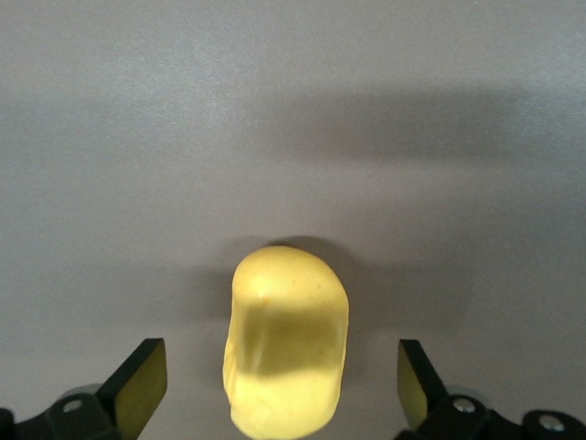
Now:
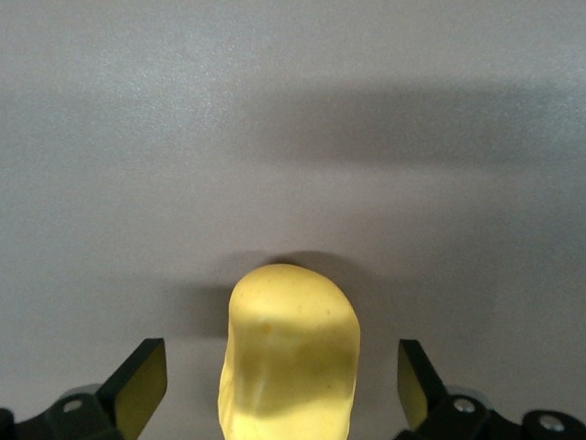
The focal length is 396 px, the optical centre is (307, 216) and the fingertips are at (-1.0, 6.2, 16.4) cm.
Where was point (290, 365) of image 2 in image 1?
[286, 334]
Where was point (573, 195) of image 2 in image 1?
[540, 184]
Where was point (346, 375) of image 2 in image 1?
[336, 342]
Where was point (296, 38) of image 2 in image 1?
[290, 45]
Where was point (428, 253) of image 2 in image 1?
[411, 237]
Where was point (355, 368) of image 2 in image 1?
[344, 338]
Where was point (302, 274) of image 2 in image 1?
[296, 254]
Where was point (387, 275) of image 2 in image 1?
[374, 257]
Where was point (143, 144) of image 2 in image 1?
[156, 140]
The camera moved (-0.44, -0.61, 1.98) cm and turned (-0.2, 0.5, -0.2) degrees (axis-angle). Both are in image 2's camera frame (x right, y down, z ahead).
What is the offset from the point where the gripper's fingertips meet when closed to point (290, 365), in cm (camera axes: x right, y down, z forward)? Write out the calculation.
In image 1: (286, 334)
Lens distortion: small
Without the rotation = (286, 334) rotated by (0.2, -0.5, 0.2) degrees = (282, 332)
Parallax in y = 332 - 365 = -33 px
Pixels from centre = 332 - 216 = 116 px
Depth = (focal length * move down - pixels from centre * move ahead) / parallax = (396 * (-0.61) - 116 * 1.98) / (-33) = (-241.56 - 229.68) / (-33) = -471.24 / (-33) = 14.3 cm
Right of the camera = (x - centre x) * depth / focal length = (290 - 307) * 14.3 / 396 = -0.6 cm
Down from the camera = (y - centre y) * depth / focal length = (365 - 216) * 14.3 / 396 = 5.4 cm
Offset = (right, down, depth) - fingertips = (-0.6, 5.4, 14.3) - (-1.0, 6.2, 16.4) = (0.4, -0.8, -2.1) cm
Would the fingertips close on that exact spot? yes
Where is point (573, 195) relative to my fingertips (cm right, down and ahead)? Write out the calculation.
In image 1: (540, 184)
Lens distortion: small
Without the rotation = (540, 184) rotated by (0.2, -0.5, 0.2) degrees = (536, 184)
Parallax in x = 536 - 573 = -37 px
Pixels from centre = 536 - 307 = 229 px
Depth = (focal length * move right - pixels from centre * move ahead) / parallax = (396 * (-0.44) - 229 * 1.98) / (-37) = (-174.24 - 453.42) / (-37) = -627.66 / (-37) = 17.0 cm
Right of the camera = (x - centre x) * depth / focal length = (573 - 307) * 17.0 / 396 = 11.4 cm
Down from the camera = (y - centre y) * depth / focal length = (195 - 216) * 17.0 / 396 = -0.9 cm
Offset = (right, down, depth) - fingertips = (11.4, -0.9, 17.0) - (-1.0, 6.2, 16.4) = (12.4, -7.1, 0.6) cm
Would the fingertips close on that exact spot? no
